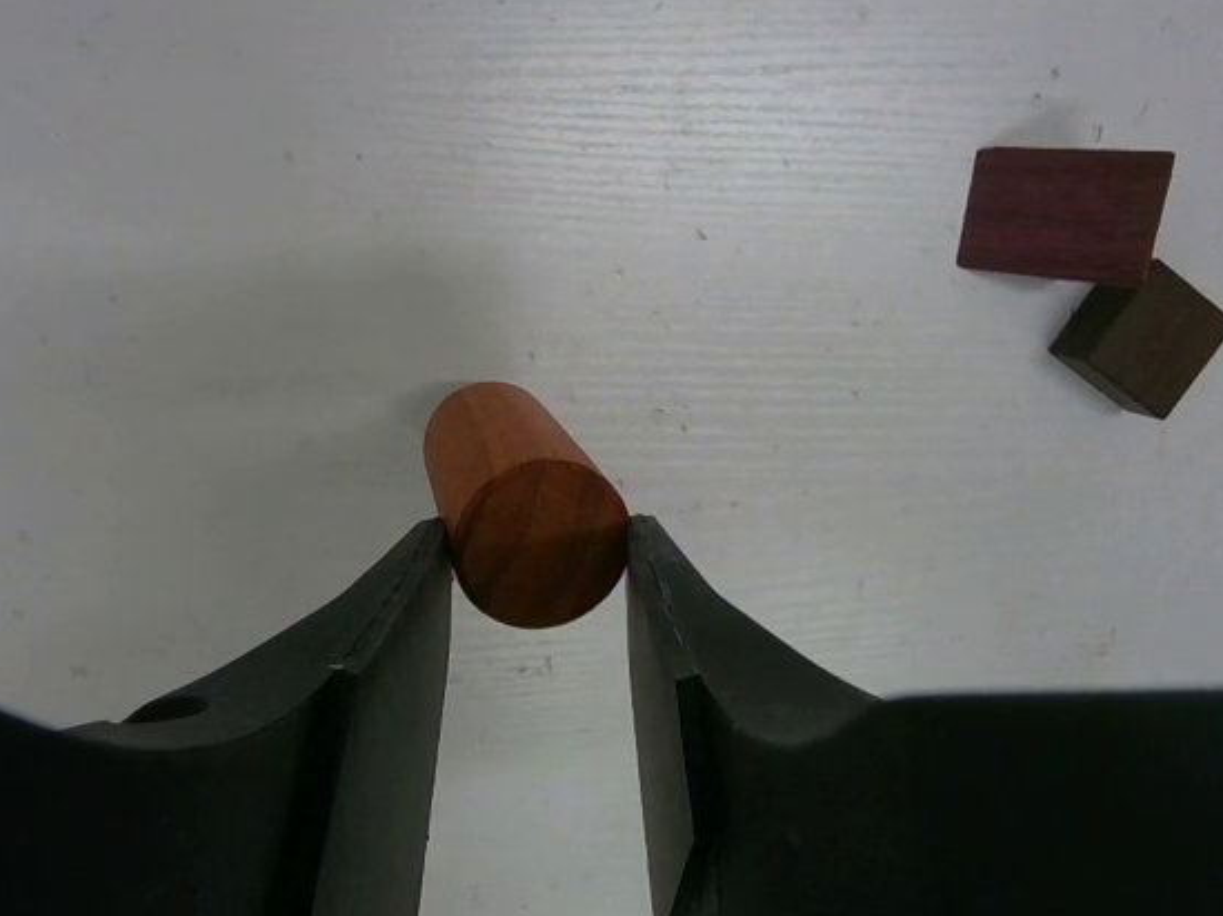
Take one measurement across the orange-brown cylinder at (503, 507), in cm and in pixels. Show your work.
Real span ≈ 2.5 cm
Opposite edges: (446, 525), (603, 478)
Apparent span = sqrt((603 - 446)^2 + (525 - 478)^2) = 164 px
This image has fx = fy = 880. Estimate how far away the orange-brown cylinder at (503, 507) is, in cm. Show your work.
Distance from the camera = focal length * real span / apparent span = 880 * 2.5 / 164 = 13.4 cm
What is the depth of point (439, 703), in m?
0.132
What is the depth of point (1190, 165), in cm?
22.0
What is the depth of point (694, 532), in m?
0.225
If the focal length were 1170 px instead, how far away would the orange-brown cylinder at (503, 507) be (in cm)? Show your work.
Distance from the camera = focal length * real span / apparent span = 1170 * 2.5 / 164 = 17.8 cm
